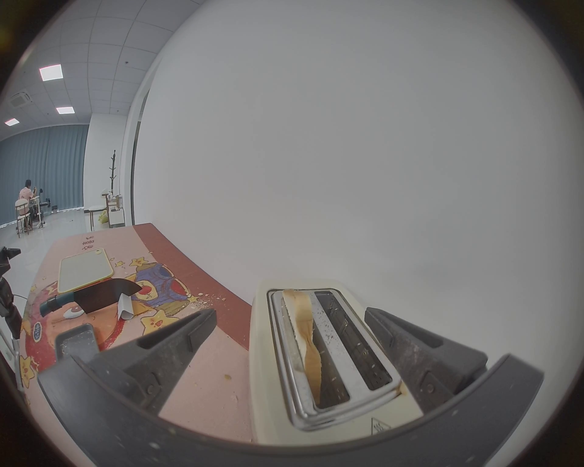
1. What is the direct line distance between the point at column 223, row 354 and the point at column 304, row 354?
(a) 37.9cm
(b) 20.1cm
(b)
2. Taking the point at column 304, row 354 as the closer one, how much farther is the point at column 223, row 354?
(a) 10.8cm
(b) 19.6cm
(a)
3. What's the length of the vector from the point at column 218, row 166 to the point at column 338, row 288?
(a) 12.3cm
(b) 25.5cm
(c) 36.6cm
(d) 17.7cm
(c)
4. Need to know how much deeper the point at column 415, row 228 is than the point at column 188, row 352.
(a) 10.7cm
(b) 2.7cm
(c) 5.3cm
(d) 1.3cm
(a)
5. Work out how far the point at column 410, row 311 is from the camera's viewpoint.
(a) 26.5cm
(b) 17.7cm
(b)
